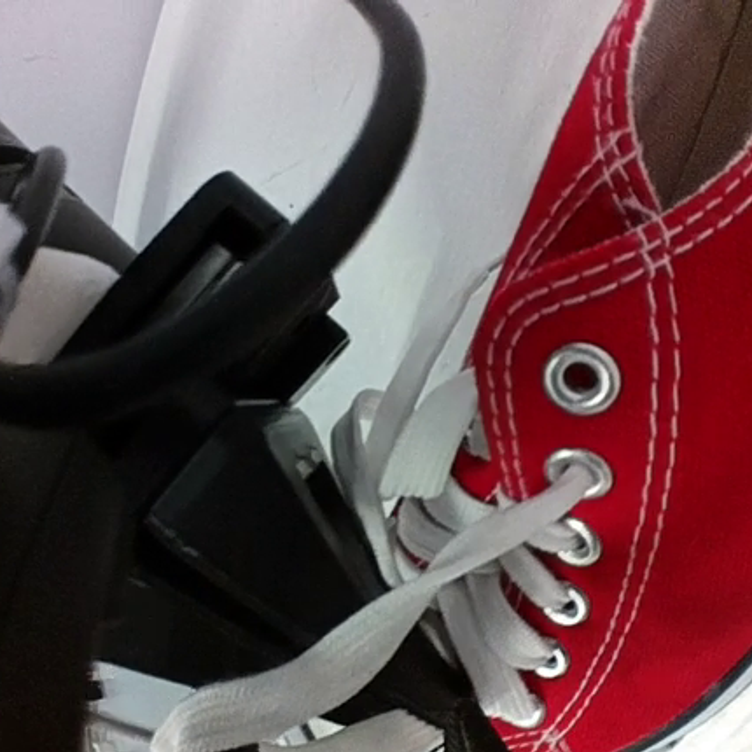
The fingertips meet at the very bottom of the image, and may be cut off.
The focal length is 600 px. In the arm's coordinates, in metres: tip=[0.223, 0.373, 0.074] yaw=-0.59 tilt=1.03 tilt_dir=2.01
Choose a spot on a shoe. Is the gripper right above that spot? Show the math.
Shoe: pixel (654, 464)
Where the gripper would land: (606, 623)
Error right in the image ≈ 0.039 m
Error up in the image ≈ 0.046 m
Image right, in the arm's axes = (cos(yaw), sin(yaw)) = (cos(-0.59), sin(-0.59)) = (0.831, -0.556)
Image up, in the arm's axes = (-sin(yaw), cos(yaw)) = (0.556, 0.831)
Move = error right × image right + error up × image up = 0.039 × (0.831, -0.556) + 0.046 × (0.556, 0.831) = (0.058, 0.017) m
New position = tip + move = (0.223, 0.373) + (0.058, 0.017) = (0.281, 0.390) m
Distance to move = √(0.058² + 0.017²) = 0.060 m
Lined up (within 0.02 m)? 0.060 ≥ 0.02, so no
